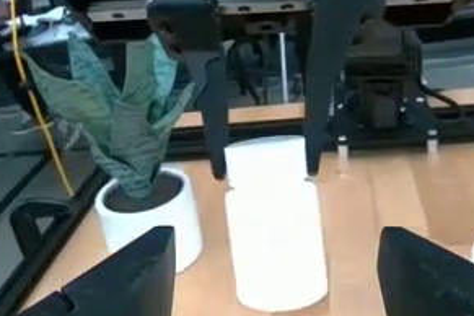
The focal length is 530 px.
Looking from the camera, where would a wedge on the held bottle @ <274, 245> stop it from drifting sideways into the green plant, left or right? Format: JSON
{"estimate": "left"}

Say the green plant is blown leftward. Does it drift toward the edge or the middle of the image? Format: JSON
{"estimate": "the edge"}

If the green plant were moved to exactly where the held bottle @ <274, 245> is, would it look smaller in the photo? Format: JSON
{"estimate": "no"}

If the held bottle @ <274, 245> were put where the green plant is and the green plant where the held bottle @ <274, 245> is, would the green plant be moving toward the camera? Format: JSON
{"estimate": "yes"}

